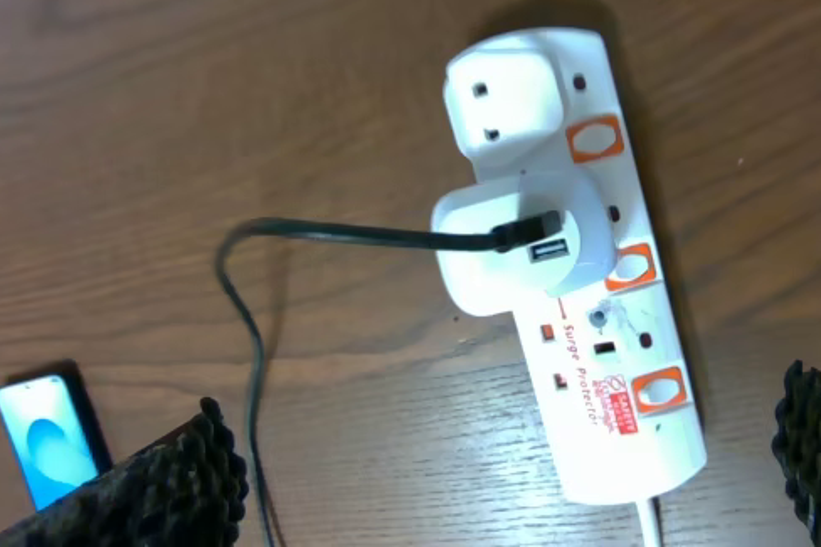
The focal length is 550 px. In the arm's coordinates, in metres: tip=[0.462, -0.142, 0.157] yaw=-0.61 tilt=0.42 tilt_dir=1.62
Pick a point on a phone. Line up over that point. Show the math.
Phone: pixel (46, 411)
Where the gripper would land: (578, 292)
Error right in the image ≈ -0.352 m
Error up in the image ≈ -0.106 m
Image right, in the arm's axes = (cos(yaw), sin(yaw)) = (cos(-0.61), sin(-0.61)) = (0.820, -0.573)
Image up, in the arm's axes = (-sin(yaw), cos(yaw)) = (0.573, 0.820)
Move = error right × image right + error up × image up = -0.352 × (0.820, -0.573) + (-0.106) × (0.573, 0.820) = (-0.349, 0.115) m
New position = tip + move = (0.462, -0.142) + (-0.349, 0.115) = (0.113, -0.027) m
Length of the move = √((-0.349)² + 0.115²) = 0.367 m
Lined up before the move (within 0.02 m)? 0.367 ≥ 0.02, so no
